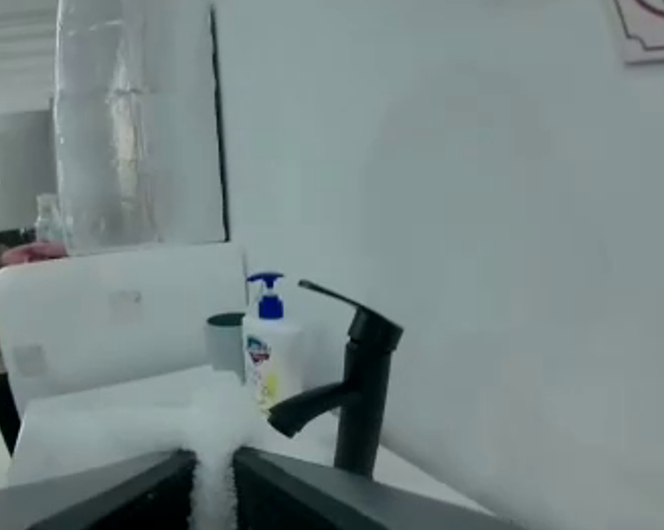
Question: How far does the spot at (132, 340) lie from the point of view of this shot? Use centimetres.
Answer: 47.3 cm

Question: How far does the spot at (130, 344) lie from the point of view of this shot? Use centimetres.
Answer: 47.1 cm

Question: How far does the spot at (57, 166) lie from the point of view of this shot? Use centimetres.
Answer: 43.0 cm

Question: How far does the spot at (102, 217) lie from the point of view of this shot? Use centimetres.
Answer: 49.5 cm

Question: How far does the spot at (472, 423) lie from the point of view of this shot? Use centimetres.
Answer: 29.4 cm

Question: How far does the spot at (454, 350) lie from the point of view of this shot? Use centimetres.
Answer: 31.4 cm

